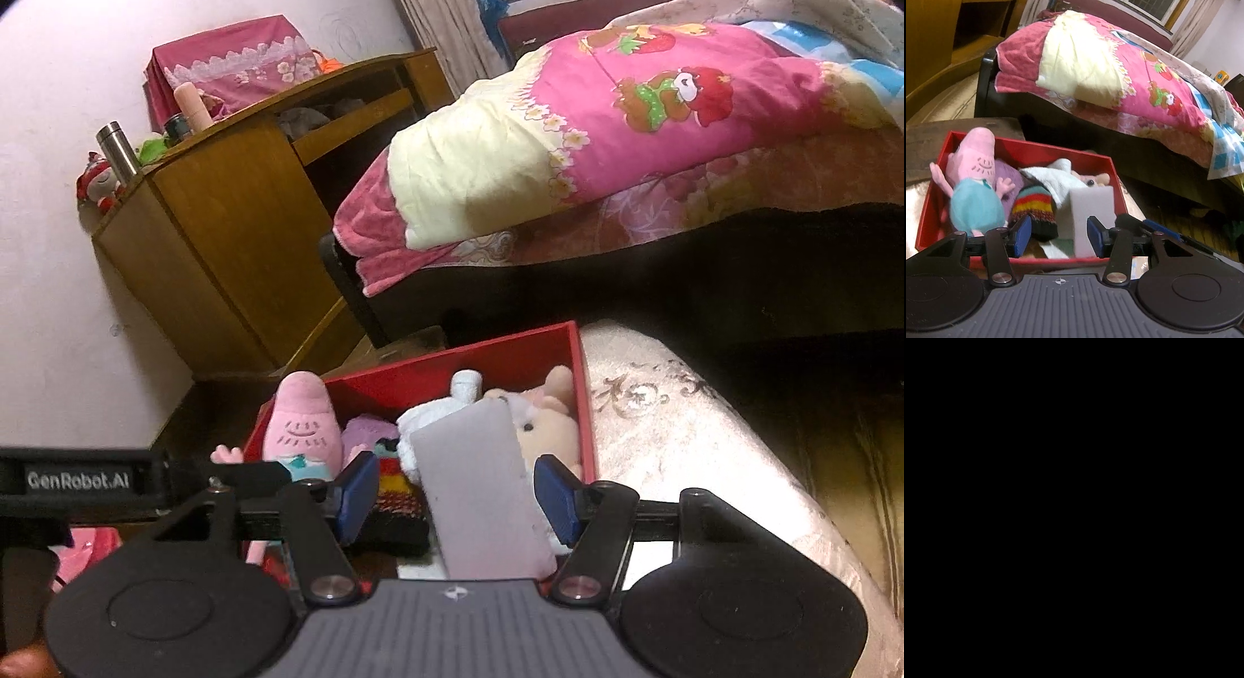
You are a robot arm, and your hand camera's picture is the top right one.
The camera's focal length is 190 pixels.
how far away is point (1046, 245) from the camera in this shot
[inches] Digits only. 10.1
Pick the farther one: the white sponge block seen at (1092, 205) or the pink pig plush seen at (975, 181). white sponge block
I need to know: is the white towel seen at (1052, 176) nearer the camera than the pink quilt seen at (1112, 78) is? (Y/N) Y
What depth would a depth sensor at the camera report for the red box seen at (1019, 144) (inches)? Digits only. 11.6
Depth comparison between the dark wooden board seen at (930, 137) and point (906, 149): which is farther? dark wooden board seen at (930, 137)
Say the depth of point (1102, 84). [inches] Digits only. 14.6
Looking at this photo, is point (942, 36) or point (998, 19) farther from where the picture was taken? point (998, 19)
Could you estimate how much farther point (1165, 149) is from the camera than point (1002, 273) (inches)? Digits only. 18.3
